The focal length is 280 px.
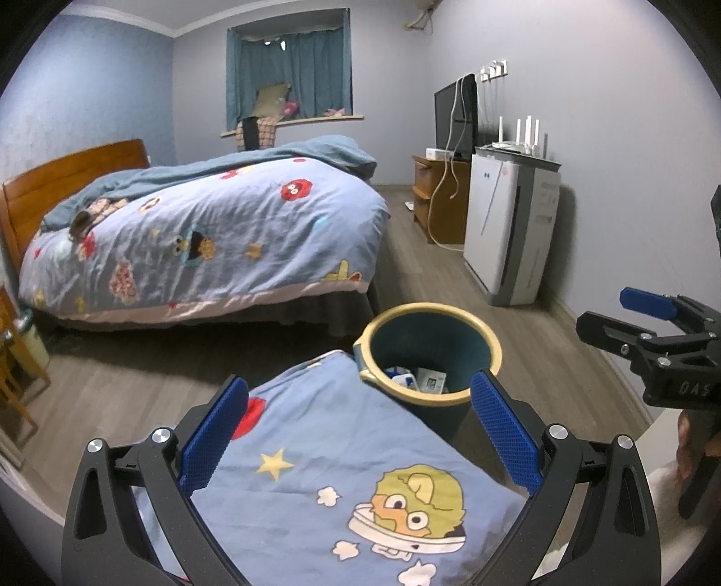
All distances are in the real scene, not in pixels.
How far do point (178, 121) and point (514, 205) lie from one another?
370.5 centimetres

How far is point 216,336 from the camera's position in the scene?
90.6cm

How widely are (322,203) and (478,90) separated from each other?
1543 millimetres

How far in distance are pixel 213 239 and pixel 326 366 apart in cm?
44.3

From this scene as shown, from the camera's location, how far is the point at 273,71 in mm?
2620

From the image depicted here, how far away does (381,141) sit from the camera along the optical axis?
2734 millimetres

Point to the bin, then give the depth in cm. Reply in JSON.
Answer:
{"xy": [433, 308], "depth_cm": 58.5}

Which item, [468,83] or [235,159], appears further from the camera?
[468,83]

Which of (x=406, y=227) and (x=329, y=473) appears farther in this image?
(x=406, y=227)

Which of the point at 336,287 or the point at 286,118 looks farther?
the point at 286,118

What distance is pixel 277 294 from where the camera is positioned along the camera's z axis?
0.592 metres

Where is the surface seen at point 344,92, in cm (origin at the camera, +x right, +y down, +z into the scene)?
(-17.9, -226.9, 245.8)

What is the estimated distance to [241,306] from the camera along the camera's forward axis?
24.73 inches

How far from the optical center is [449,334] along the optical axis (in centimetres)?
59.3

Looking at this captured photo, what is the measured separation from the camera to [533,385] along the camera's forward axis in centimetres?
68.1

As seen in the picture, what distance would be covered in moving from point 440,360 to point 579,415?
47.9 centimetres

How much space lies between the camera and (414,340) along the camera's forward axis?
0.618 meters

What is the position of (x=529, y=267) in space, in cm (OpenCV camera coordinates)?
(66.5, -11.9, 94.5)

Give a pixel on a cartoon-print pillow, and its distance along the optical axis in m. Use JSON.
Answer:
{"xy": [343, 451], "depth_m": 0.347}
